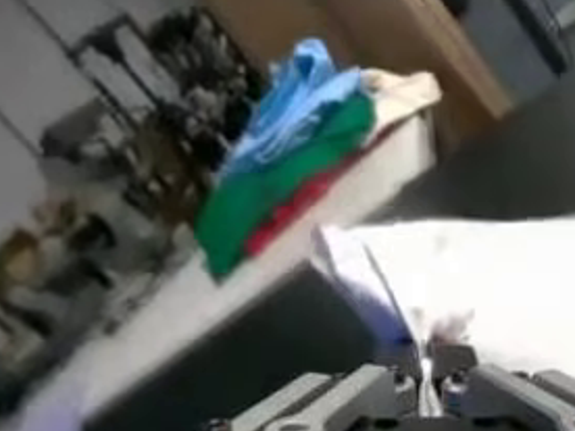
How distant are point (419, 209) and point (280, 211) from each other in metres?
0.28

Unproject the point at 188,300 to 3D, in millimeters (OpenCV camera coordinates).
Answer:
(-117, 105, 882)

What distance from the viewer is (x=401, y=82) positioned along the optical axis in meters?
0.90

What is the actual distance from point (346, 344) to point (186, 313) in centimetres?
40.5

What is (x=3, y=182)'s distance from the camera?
477.6 cm

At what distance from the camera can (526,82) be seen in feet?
10.19

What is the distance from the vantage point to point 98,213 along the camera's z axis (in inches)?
105.67

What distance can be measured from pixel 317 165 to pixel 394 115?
11.0cm

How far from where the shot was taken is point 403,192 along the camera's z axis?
61.0 centimetres

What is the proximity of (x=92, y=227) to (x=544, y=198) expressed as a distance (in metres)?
2.46

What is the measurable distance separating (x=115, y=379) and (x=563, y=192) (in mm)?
611

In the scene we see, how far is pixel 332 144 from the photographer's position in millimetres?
817

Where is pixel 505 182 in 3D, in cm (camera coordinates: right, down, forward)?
(15.7, -2.4, 47.4)

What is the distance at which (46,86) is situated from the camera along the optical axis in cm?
542.4

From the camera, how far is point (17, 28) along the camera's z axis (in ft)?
18.11

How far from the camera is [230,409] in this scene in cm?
52.9

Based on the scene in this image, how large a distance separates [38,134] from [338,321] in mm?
5022

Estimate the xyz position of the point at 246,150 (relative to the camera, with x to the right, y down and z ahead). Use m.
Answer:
(-0.048, -0.084, 0.898)
